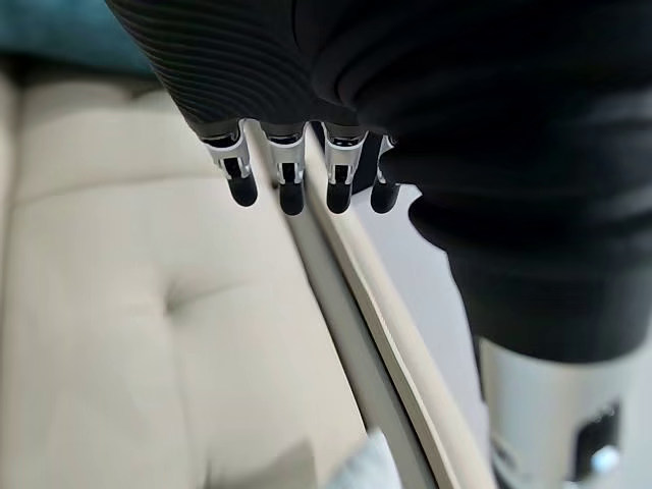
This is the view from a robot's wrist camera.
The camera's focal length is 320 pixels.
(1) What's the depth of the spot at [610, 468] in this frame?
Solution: Around 89 mm.
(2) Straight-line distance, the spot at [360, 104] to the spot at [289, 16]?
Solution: Around 20 mm.
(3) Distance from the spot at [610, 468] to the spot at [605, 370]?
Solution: Around 42 mm.
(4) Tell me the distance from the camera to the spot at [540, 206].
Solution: Around 56 mm.
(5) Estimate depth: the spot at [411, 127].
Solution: Around 61 mm.
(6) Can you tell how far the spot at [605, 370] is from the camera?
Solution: Around 71 mm.
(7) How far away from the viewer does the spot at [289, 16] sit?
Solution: Around 61 mm.
